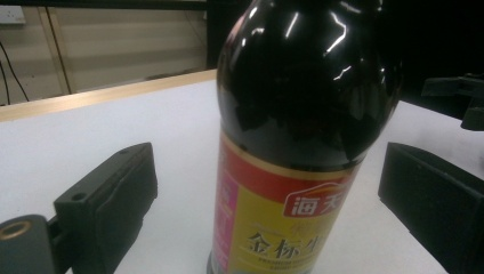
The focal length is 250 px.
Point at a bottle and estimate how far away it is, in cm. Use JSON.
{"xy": [308, 79], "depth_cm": 6.7}
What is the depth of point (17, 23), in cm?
104.5
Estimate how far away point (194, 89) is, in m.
0.460
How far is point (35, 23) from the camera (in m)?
1.088
